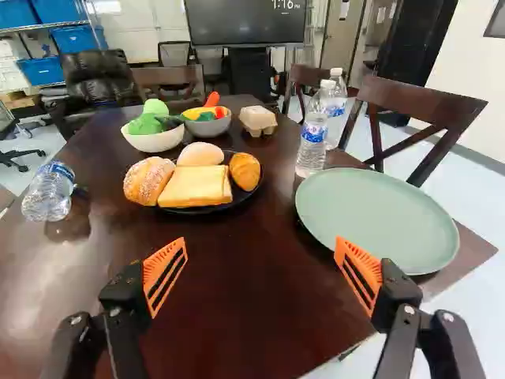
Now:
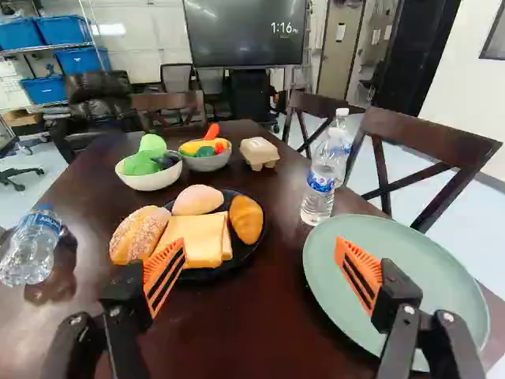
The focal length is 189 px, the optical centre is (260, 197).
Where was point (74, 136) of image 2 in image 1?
[74, 116]
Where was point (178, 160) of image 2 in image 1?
[181, 123]
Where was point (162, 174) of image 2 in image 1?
[165, 134]
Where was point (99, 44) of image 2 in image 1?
[95, 23]
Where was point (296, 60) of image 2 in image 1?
[297, 38]
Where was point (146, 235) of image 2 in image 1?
[155, 176]
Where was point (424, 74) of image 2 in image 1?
[427, 54]
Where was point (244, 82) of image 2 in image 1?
[243, 61]
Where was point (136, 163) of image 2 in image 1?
[141, 122]
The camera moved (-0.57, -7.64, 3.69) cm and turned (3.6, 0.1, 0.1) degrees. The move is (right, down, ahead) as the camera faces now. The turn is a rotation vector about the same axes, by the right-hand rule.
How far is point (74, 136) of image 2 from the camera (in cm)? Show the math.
Same point in image 1: (74, 116)
Lens distortion: too large to triangulate
Estimated depth ≈ 188.5 cm
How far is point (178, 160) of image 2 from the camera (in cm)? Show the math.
Same point in image 1: (181, 123)
Lens distortion: small
With the camera's turn undone = (181, 123) rotated by (-3.6, -0.1, -0.1) degrees = (182, 136)
Disparity in y = 136 - 160 = -24 px
Pixels from centre = 136 - 197 = -61 px
Depth = (focal length · move down - pixels from centre · move ahead) / disparity = (189 · (-7.64) - (-61) · 3.69) / (-24) = (-1443.96 - (-225.09)) / (-24) = -1218.87 / (-24) = 50.8 cm
